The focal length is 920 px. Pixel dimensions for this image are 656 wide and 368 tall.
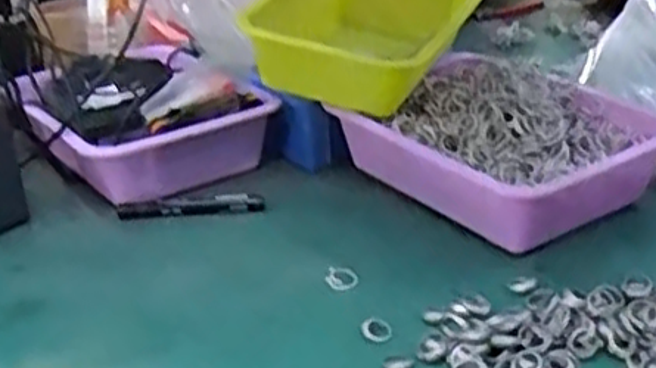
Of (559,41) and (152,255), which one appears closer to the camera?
(152,255)

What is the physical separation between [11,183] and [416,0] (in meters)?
0.510

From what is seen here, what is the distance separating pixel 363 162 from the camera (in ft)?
3.159

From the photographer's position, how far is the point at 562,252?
2.645ft

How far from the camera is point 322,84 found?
3.000 feet

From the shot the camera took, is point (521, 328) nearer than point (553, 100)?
Yes

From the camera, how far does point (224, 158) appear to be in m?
0.986

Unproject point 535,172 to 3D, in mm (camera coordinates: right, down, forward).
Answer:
(182, -10, 812)

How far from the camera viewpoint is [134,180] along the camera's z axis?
3.007 feet

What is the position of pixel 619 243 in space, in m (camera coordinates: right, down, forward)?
(0.257, 0.053, 0.814)

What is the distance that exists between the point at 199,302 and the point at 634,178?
40.0 centimetres

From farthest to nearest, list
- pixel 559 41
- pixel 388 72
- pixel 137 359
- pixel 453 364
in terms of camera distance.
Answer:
pixel 559 41 → pixel 388 72 → pixel 137 359 → pixel 453 364

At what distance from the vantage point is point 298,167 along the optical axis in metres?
1.044

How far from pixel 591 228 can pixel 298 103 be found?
32.2 centimetres

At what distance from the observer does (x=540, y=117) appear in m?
0.874

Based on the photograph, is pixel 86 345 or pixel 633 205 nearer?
pixel 86 345

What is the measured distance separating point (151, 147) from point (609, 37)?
0.484 metres

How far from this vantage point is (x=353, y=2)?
1088 mm

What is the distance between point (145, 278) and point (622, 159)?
42.5cm

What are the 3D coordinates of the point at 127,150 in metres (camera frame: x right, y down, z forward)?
(-0.194, -0.032, 0.894)

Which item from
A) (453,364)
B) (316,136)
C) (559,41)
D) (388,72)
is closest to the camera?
(453,364)

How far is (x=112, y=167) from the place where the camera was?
2.926 ft

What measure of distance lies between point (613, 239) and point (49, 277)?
0.500 m
